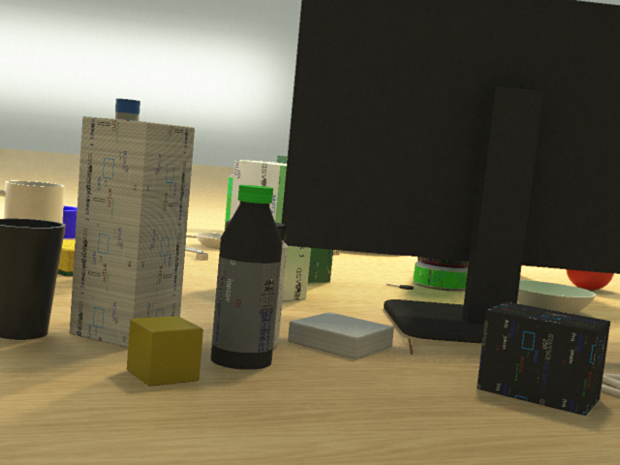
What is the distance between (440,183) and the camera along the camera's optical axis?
2.944ft

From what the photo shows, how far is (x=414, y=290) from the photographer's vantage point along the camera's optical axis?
1140 mm

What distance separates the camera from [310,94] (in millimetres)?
876

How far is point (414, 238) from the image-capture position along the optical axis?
0.903 metres

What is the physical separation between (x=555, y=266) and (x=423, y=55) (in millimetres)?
293

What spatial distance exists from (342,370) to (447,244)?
278 millimetres

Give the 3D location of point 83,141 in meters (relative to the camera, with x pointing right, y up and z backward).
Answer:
(-0.204, 0.082, -0.700)

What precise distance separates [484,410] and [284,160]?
0.560 m

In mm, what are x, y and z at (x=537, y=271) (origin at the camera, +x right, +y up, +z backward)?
(433, -75, -1476)

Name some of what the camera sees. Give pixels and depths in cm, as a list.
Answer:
- cube (164, 350): 59.6 cm
- monitor (458, 141): 89.3 cm

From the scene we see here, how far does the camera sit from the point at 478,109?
890mm

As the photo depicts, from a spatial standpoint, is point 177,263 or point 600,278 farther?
point 600,278

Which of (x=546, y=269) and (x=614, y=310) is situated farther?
(x=546, y=269)

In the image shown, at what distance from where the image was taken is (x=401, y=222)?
899 millimetres

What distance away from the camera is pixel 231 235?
65.6cm

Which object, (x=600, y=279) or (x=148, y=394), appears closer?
(x=148, y=394)

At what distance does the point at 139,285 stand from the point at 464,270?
2.005ft

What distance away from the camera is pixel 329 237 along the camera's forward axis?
896 millimetres
